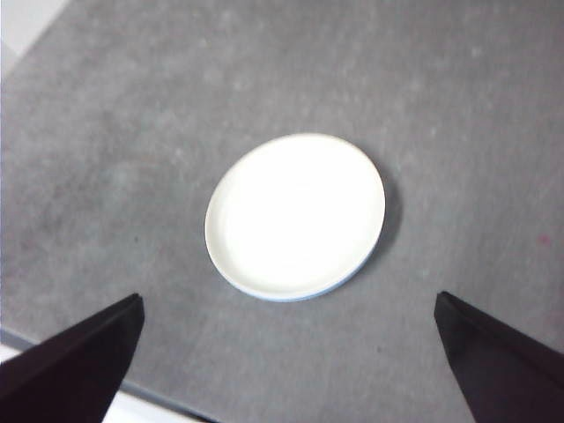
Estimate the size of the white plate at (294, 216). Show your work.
Real size ≈ 20.0 cm
Edges: (211, 259), (378, 176)
Apparent size = sqrt((378 - 211)^2 + (259 - 176)^2) = 186 px
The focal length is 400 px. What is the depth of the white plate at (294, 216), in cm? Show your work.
Distance = focal length * real size / apparent size = 400 * 20.0 / 186 = 43.0 cm
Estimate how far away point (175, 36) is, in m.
0.692
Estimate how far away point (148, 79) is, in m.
0.653
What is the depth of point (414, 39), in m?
0.545
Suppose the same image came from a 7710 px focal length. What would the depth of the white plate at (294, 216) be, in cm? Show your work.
Distance = focal length * real size / apparent size = 7710 * 20.0 / 186 = 829.0 cm
